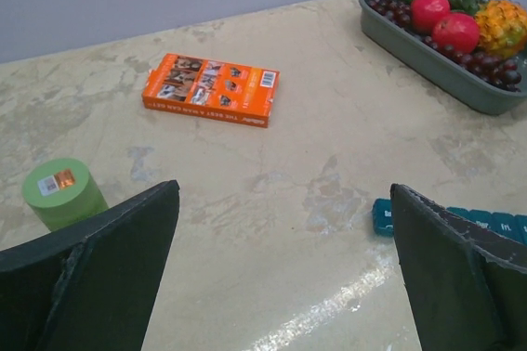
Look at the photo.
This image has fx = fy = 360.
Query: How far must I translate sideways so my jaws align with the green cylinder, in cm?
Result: 18.9 cm to the left
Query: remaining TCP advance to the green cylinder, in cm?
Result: 8.1 cm
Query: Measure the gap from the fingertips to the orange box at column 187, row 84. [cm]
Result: 40.2 cm
